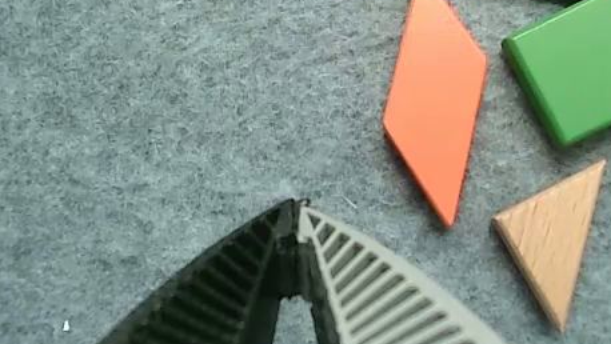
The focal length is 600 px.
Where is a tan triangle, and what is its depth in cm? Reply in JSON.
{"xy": [542, 230], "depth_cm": 16.4}
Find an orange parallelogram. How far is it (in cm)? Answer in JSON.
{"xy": [439, 76], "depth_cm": 17.1}
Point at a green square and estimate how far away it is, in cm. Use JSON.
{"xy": [587, 68], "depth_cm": 16.9}
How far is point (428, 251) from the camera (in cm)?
17.4
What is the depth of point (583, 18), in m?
0.172
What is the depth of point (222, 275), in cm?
10.6
